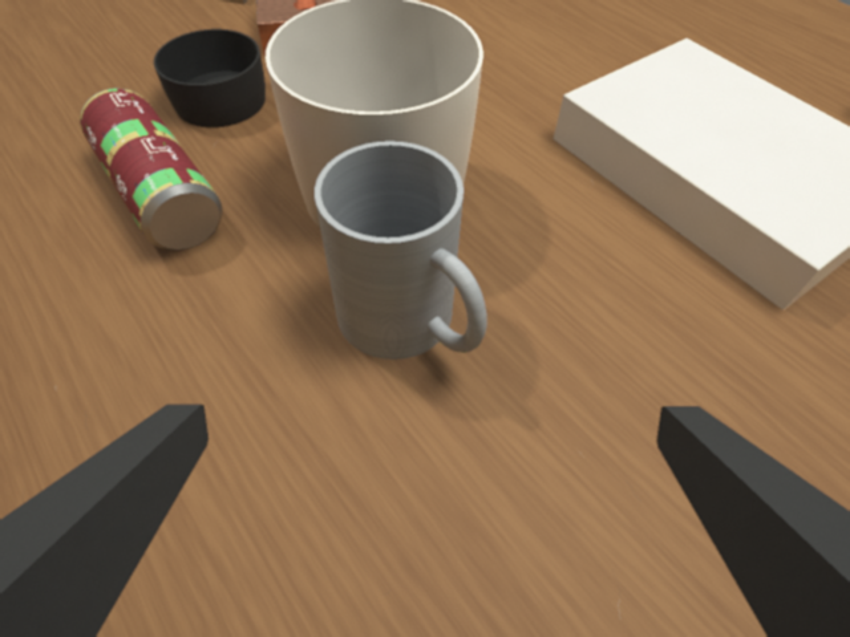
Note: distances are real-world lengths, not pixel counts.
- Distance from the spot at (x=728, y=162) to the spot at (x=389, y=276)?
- 26.9 centimeters.
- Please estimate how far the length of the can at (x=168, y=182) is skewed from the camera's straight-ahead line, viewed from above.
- 37°.
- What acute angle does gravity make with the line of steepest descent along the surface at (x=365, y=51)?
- 2°.
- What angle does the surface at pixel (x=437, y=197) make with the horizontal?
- 90°.
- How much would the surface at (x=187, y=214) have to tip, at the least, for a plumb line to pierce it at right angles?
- 90°.
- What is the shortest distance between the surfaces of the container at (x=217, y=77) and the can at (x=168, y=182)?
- 2.2 centimeters.
